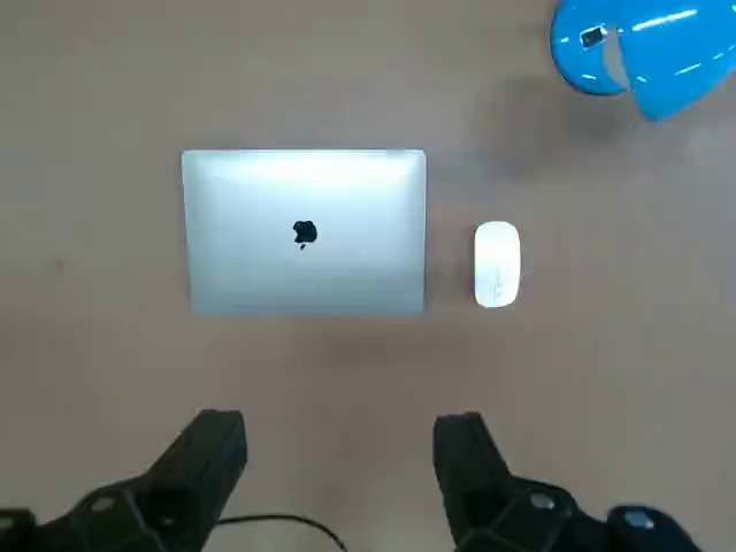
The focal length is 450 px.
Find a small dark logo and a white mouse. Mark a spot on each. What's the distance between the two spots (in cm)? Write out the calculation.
Small dark logo: at (305, 229), depth ≈ 56.9 cm
White mouse: at (497, 238), depth ≈ 56.8 cm
Offset in the image plane ≈ 24.5 cm
Depth offset = 56.9 − 56.8 = 0.1 cm
Straight-line distance = √(offset in the image plane² + depth offset²) = √(24.5² + 0.1²) = 24.5 cm
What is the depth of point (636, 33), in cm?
28.0
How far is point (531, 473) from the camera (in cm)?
64.4
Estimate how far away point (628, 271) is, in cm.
59.1
